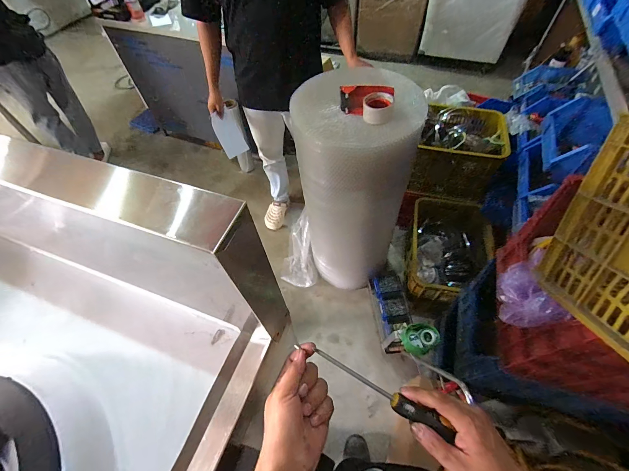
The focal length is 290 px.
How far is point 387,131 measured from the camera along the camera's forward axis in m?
0.811

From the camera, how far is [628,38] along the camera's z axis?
80.3 cm

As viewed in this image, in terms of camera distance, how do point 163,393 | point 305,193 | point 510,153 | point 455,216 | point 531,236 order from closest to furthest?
1. point 163,393
2. point 531,236
3. point 305,193
4. point 510,153
5. point 455,216

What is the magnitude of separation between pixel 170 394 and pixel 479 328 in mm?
940

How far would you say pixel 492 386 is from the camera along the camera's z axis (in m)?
0.947

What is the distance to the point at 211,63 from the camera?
1.180 meters

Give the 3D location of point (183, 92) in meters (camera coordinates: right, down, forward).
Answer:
(-0.954, -1.040, 2.084)

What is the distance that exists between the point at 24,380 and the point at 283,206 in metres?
1.571

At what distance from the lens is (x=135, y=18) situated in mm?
1698

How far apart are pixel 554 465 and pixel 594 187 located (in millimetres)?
871

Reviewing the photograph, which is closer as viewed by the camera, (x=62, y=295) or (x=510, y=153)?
(x=62, y=295)

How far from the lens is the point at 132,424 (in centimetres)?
39.6

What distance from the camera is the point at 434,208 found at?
5.115 ft

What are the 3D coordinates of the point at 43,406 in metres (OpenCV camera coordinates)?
(-0.343, 0.216, 0.361)

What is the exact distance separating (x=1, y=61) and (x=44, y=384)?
7.450 ft

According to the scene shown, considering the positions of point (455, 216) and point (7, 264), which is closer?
point (7, 264)

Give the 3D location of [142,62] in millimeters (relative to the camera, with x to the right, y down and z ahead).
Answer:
(-1188, -1191, 1973)

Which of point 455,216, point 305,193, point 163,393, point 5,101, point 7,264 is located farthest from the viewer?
point 5,101

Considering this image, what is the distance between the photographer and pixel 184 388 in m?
0.417

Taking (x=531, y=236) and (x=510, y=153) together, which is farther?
(x=510, y=153)

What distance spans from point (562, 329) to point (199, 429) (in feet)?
2.223

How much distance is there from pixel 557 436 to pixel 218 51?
5.821 ft

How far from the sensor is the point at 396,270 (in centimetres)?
162.3
